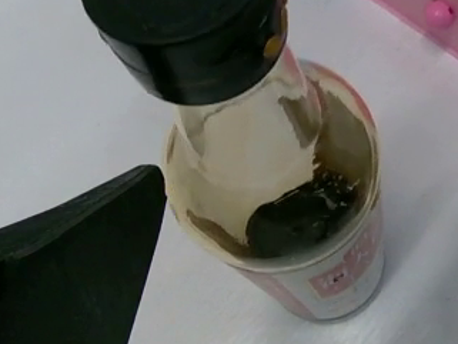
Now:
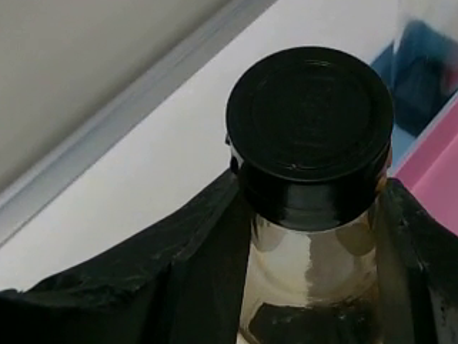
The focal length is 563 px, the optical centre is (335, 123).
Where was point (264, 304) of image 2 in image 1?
moved
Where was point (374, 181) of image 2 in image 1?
on the gripper
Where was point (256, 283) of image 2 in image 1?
moved
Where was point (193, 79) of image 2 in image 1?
out of view
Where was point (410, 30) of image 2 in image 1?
out of view
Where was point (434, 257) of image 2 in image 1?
on the gripper
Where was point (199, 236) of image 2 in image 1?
on the gripper
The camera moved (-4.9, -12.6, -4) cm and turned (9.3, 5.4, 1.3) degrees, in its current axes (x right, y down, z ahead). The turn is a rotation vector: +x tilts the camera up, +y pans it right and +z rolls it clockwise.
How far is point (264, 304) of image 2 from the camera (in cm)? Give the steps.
Same point in image 1: it moved, so can't triangulate
Depth ≈ 15.0 cm
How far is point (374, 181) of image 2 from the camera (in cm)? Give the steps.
Same point in image 1: it moves with the camera, so can't triangulate
Depth ≈ 11.0 cm
